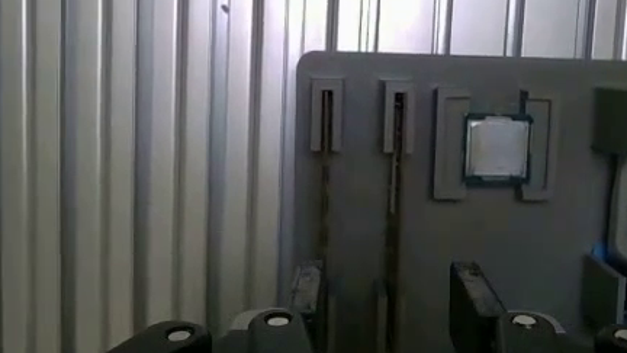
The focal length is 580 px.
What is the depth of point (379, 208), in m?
0.306
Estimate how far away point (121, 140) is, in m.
0.308
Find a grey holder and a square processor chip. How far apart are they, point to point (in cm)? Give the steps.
Grey holder: pixel (549, 262), depth ~ 31.4 cm
Square processor chip: pixel (498, 147), depth ~ 29.6 cm
Gap in the image plane ~ 7.2 cm
Depth gap = 31.4 - 29.6 = 1.8 cm
Total distance = sqrt(gap in the image plane**2 + depth gap**2) = sqrt(7.2**2 + 1.8**2) = 7.4 cm
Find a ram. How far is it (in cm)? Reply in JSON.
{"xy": [392, 188], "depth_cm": 30.2}
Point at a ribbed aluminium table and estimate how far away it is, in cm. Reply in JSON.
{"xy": [100, 57], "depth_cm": 30.3}
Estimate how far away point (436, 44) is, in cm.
30.8
